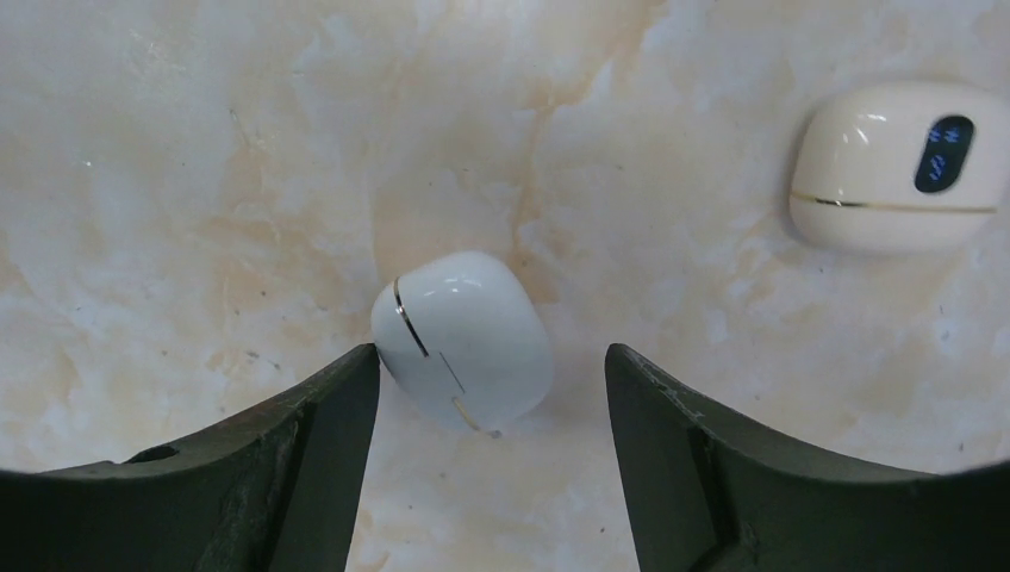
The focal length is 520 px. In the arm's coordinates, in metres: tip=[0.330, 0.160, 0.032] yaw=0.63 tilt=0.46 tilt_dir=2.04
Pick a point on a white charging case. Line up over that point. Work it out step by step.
White charging case: at (903, 163)
Going straight down, the gripper lands at: (491, 360)
Error right in the image ≈ 0.101 m
Error up in the image ≈ 0.057 m
Image right, in the arm's axes = (cos(yaw), sin(yaw)) = (cos(0.63), sin(0.63)) = (0.808, 0.589)
Image up, in the arm's axes = (-sin(yaw), cos(yaw)) = (-0.589, 0.808)
Move = error right × image right + error up × image up = 0.101 × (0.808, 0.589) + 0.057 × (-0.589, 0.808) = (0.048, 0.106) m
New position = tip + move = (0.330, 0.160) + (0.048, 0.106) = (0.378, 0.266) m
Length of the move = √(0.048² + 0.106²) = 0.116 m
Lined up to begin with (within 0.02 m)? 0.116 ≥ 0.02, so no
